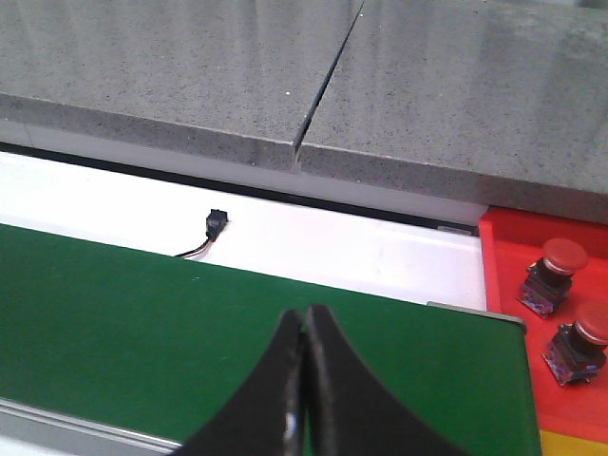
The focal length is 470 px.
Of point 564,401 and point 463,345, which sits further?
point 564,401

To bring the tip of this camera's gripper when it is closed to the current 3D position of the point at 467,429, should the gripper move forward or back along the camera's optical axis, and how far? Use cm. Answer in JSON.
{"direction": "forward", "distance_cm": 19.6}

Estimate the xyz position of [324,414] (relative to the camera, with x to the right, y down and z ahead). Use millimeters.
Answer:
(4, 30, 72)

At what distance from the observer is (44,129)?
59.6 cm

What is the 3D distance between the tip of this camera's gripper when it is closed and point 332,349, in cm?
2.7

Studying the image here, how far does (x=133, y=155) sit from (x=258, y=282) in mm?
297

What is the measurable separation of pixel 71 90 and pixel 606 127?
0.641m

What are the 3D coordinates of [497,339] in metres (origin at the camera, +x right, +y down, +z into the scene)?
(0.151, 0.094, 0.363)

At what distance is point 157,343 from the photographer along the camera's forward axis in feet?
1.141

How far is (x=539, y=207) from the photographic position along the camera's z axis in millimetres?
493

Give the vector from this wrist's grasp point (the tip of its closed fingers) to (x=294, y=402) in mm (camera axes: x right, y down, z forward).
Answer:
(-4, -3, -42)

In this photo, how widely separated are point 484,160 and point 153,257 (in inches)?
13.73

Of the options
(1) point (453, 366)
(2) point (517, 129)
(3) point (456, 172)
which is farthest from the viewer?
(2) point (517, 129)

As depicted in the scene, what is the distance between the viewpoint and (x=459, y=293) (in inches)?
19.10

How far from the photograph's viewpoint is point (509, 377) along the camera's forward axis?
34.2cm

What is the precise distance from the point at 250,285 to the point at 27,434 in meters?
0.191

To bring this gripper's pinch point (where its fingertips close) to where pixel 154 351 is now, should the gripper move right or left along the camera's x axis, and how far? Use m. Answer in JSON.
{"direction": "left", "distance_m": 0.110}

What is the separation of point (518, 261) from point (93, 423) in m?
0.438

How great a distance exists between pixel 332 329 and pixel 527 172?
17.81 inches

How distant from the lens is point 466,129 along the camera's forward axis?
1.785 feet

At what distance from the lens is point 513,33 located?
2.545 feet

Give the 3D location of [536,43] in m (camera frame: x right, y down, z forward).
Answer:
(0.373, -0.276, 0.748)

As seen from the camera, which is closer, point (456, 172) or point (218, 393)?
point (218, 393)

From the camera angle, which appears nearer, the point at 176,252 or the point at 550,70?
the point at 176,252

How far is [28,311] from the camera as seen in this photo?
1.196 feet

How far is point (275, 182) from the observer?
570mm

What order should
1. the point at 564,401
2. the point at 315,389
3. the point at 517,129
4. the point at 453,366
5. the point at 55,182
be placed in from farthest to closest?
the point at 55,182 → the point at 517,129 → the point at 564,401 → the point at 453,366 → the point at 315,389
